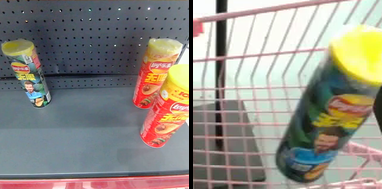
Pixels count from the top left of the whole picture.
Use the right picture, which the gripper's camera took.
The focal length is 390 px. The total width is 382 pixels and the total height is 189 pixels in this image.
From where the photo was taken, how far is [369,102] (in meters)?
0.354

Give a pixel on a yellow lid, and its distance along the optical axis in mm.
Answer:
(369,54), 342 mm

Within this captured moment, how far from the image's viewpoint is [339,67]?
0.339 metres

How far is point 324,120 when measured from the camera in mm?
382

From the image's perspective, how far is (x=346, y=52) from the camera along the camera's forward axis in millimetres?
340

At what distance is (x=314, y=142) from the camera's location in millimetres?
407
